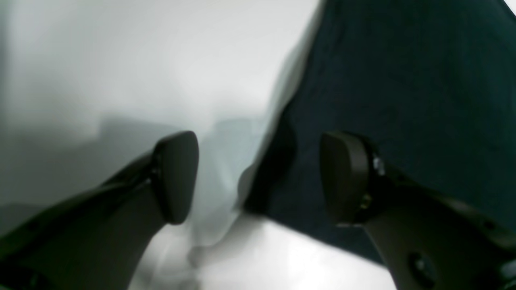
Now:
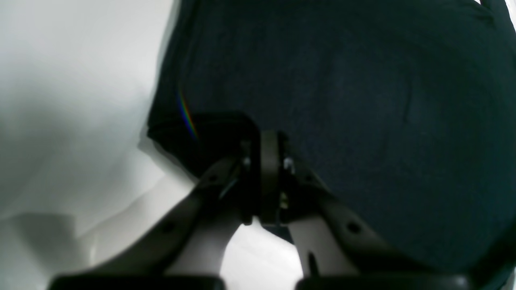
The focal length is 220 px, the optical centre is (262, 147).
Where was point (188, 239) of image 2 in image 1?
on the gripper
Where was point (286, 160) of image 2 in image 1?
on the gripper
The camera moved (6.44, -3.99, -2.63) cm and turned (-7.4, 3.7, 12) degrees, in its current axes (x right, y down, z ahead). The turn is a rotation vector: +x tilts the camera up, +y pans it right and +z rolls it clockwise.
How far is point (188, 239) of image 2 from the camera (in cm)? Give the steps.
Match in image 1: it moves with the camera, so can't triangulate
Depth ≈ 5.9 cm
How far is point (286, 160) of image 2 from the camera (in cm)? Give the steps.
Match in image 1: it moves with the camera, so can't triangulate
Depth ≈ 9.6 cm
